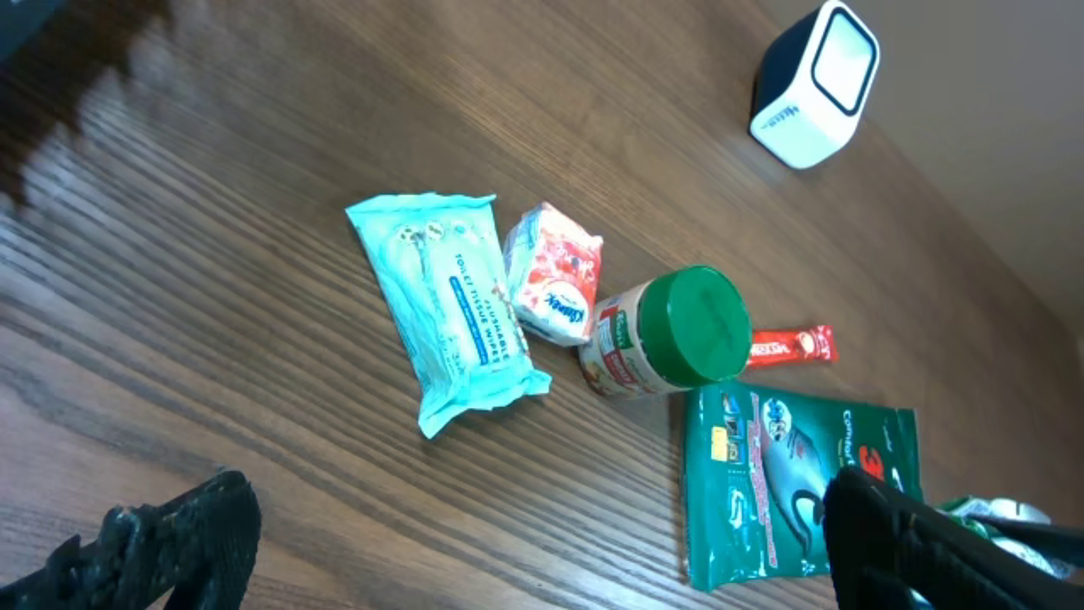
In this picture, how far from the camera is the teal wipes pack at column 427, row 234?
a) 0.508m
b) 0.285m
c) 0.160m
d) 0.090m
b
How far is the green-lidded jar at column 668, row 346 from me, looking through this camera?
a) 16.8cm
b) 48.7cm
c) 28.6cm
c
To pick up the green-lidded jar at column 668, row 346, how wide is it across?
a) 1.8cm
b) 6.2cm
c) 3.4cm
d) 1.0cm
b
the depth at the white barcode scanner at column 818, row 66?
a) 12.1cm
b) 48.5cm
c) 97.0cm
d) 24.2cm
b
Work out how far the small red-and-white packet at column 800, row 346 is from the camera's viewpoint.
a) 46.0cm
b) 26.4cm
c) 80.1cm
a
